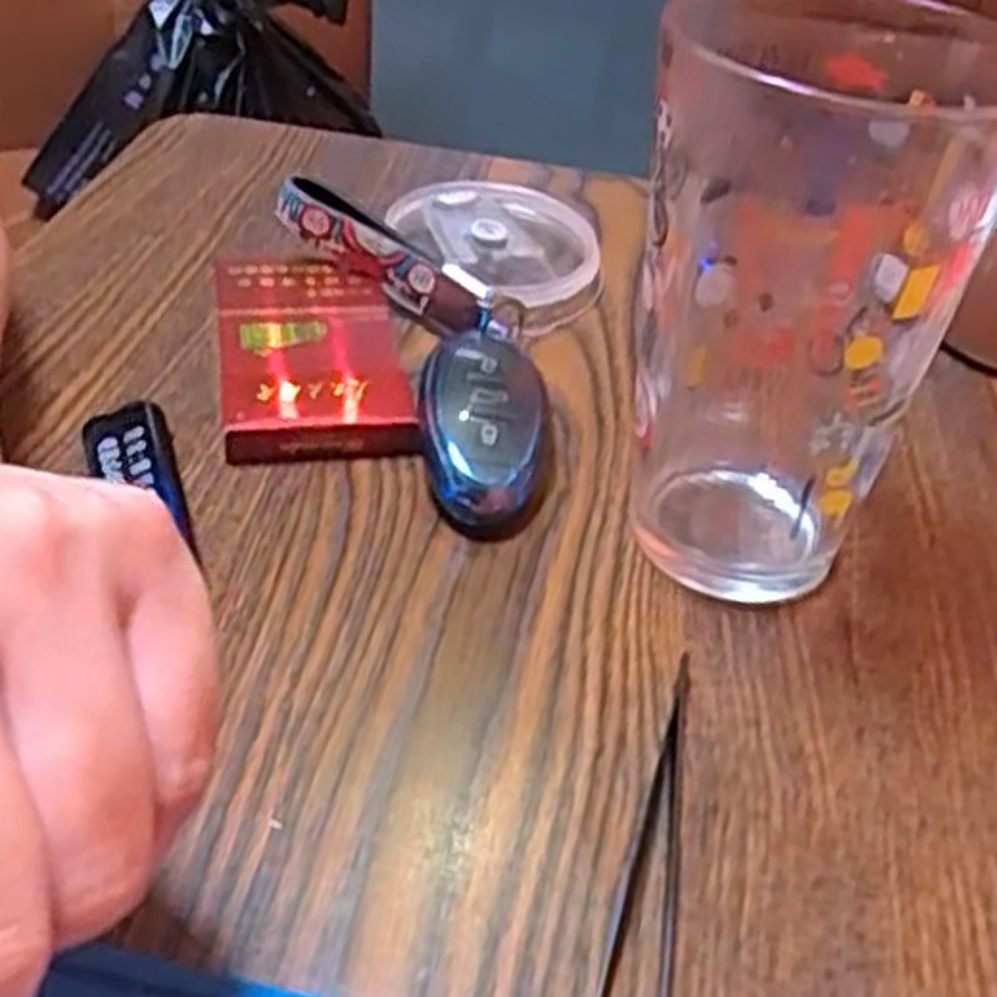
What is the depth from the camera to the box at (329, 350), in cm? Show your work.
Edges: (314, 260), (314, 459)
Actual size across the line of sight ≈ 6.3 cm
Apparent size = 459 − 260 = 199 px
Focal length ≈ 1240 px
Distance from the camera = focal length × actual size / apparent size = 1240 × 6.3 / 199 = 39.3 cm
